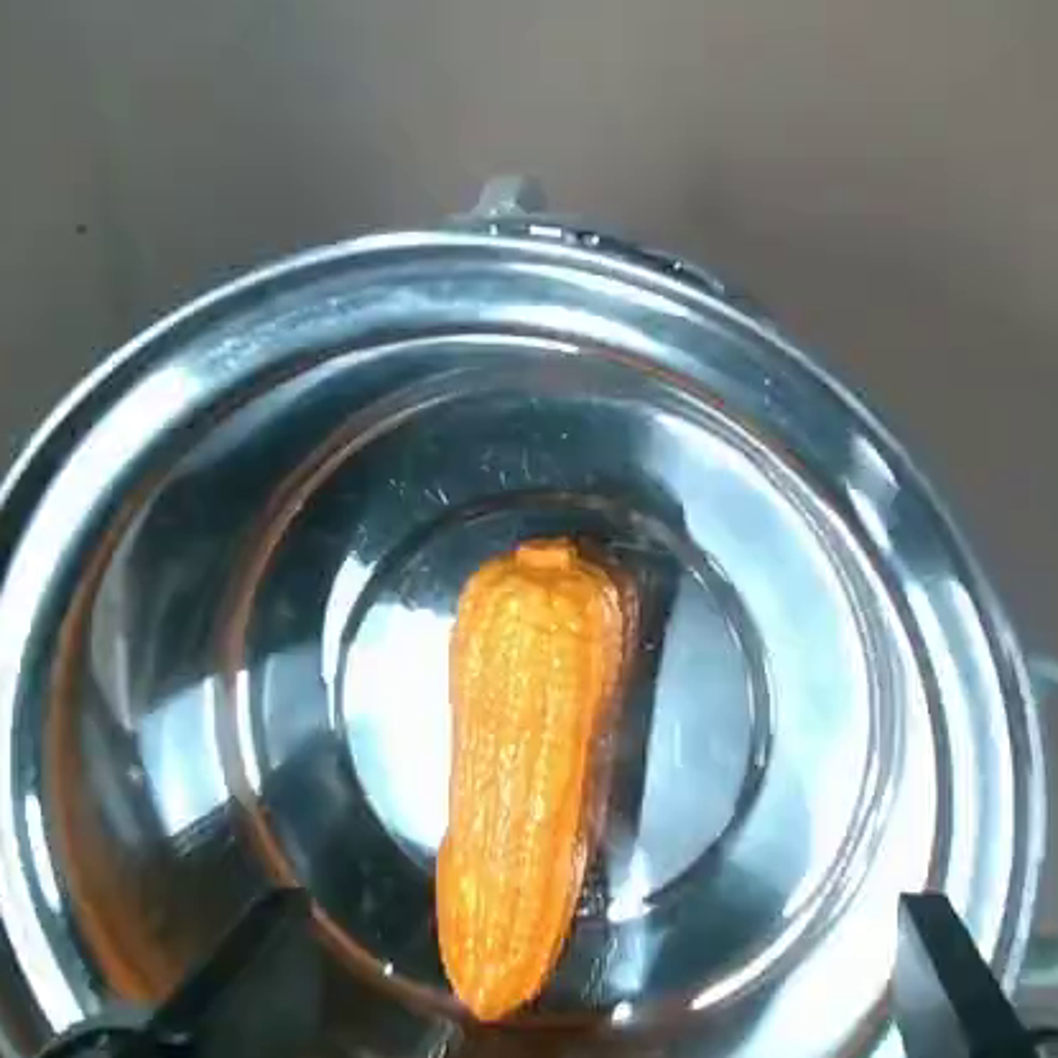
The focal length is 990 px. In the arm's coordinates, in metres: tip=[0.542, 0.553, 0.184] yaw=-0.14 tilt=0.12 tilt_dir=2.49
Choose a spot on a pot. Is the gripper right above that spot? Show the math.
Pot: pixel (184, 659)
Going straight down, the gripper lands at: (685, 713)
Error right in the image ≈ -0.138 m
Error up in the image ≈ 0.019 m
Image right, in the arm's axes = (cos(yaw), sin(yaw)) = (cos(-0.14), sin(-0.14)) = (0.990, -0.140)
Image up, in the arm's axes = (-sin(yaw), cos(yaw)) = (0.140, 0.990)
Move = error right · image right + error up · image up = -0.138 · (0.990, -0.140) + 0.019 · (0.140, 0.990) = (-0.134, 0.038) m
New position = tip + move = (0.542, 0.553) + (-0.134, 0.038) = (0.408, 0.591) m
Distance to move = √((-0.134)² + 0.038²) = 0.139 m
Lined up (within 0.02 m)? 0.139 ≥ 0.02, so no
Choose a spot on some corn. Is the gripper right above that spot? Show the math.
Corn: pixel (546, 620)
Going straight down, the gripper lands at: (685, 713)
Error right in the image ≈ -0.031 m
Error up in the image ≈ 0.033 m
Image right, in the arm's axes = (cos(yaw), sin(yaw)) = (cos(-0.14), sin(-0.14)) = (0.990, -0.140)
Image up, in the arm's axes = (-sin(yaw), cos(yaw)) = (0.140, 0.990)
Move = error right · image right + error up · image up = -0.031 · (0.990, -0.140) + 0.033 · (0.140, 0.990) = (-0.026, 0.037) m
New position = tip + move = (0.542, 0.553) + (-0.026, 0.037) = (0.516, 0.590) m
Distance to move = √((-0.026)² + 0.037²) = 0.045 m
Lined up (within 0.02 m)? 0.045 ≥ 0.02, so no
